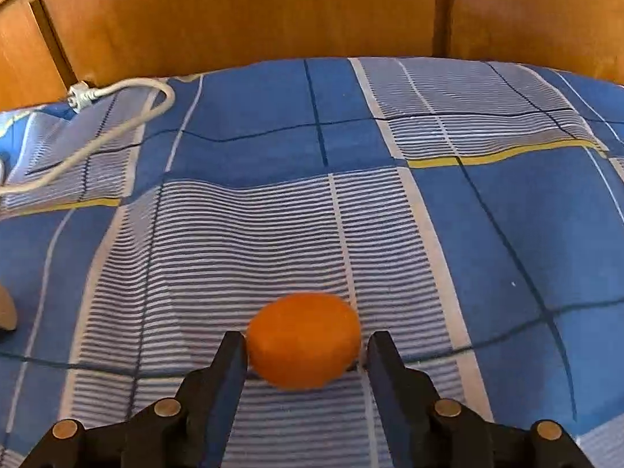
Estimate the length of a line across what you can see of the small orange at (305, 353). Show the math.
Real span ≈ 3.3 cm
Edge pixels: (298, 293), (309, 388)
Span in pixels = √((309 - 298)² + (388 - 293)²) = 96 px
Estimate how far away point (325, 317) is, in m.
0.112
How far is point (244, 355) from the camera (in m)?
0.111
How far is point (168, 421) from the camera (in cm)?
7.0
